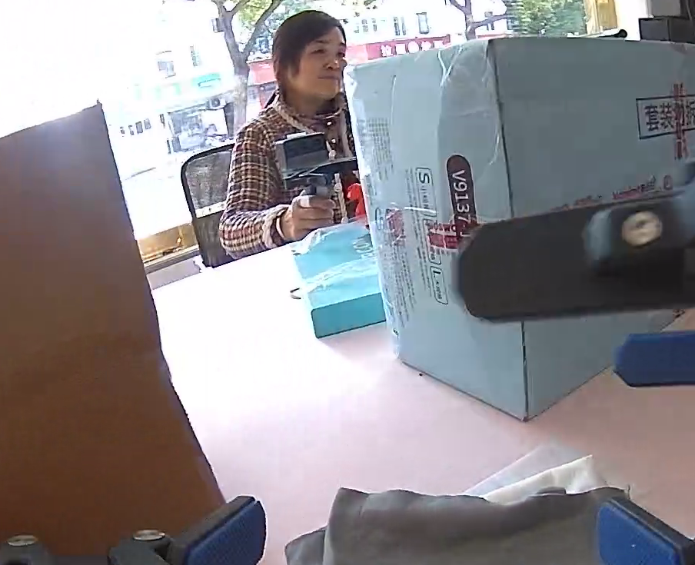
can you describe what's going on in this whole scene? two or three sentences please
a woman in a plaid jacket sits at a pale pink table, holding a handle with a dark device on it. a big pale blue carton and a flat teal box are on the table, with some grey fabric in front. behind her, bright windows look out on a street with trees and shop signs.
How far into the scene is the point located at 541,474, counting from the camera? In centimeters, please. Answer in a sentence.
That's 32.8 cm.
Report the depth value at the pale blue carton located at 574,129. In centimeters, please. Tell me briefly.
37.8 cm.
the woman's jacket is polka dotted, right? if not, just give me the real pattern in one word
plaid
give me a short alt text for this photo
woman seated at a table with boxes
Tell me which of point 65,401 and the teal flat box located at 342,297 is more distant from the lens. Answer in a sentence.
The teal flat box located at 342,297 is deeper.
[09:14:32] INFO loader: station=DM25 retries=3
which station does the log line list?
the log lists the station as DM25.
